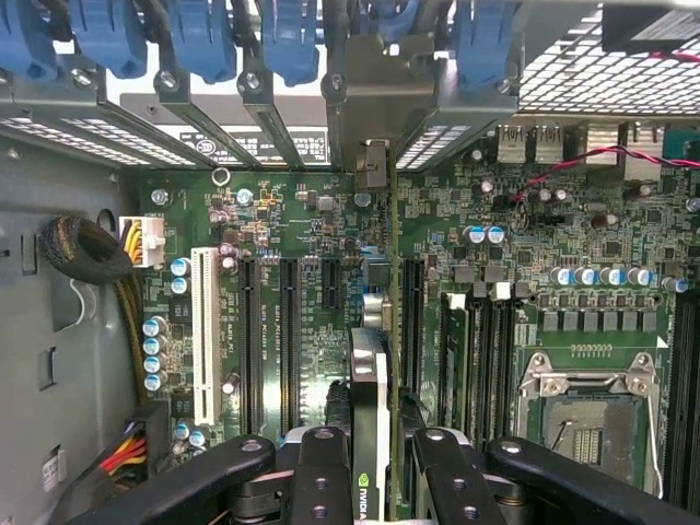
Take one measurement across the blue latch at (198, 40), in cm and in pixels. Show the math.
True size ≈ 1.2 cm
Opposite edges: (173, 45), (230, 34)
Size in the image = √((230 − 173)² + (45 − 34)²) = 58 px
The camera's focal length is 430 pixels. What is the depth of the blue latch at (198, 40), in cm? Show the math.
Distance from the camera = focal length × true size / size in the image = 430 × 1.2 / 58 = 8.9 cm
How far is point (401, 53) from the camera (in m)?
0.100
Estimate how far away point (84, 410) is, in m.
0.181
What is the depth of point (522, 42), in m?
0.105
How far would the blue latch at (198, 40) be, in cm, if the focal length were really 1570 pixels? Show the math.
Distance from the camera = focal length × true size / size in the image = 1570 × 1.2 / 58 = 32.5 cm
